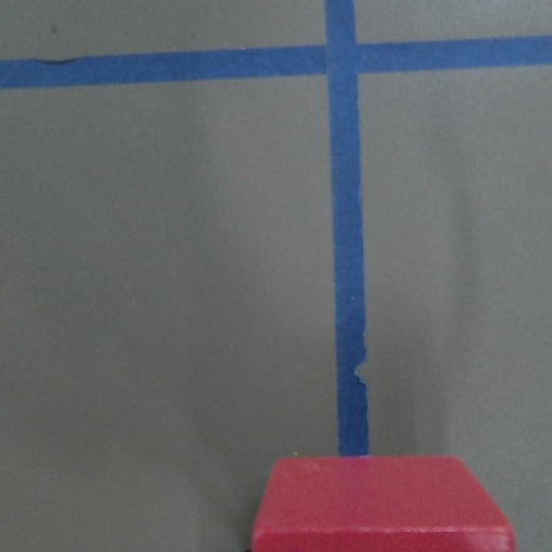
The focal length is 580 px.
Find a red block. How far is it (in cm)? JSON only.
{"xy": [329, 508], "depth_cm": 12.6}
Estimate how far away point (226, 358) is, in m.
0.192
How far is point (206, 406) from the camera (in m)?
0.192
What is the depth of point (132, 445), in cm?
19.2
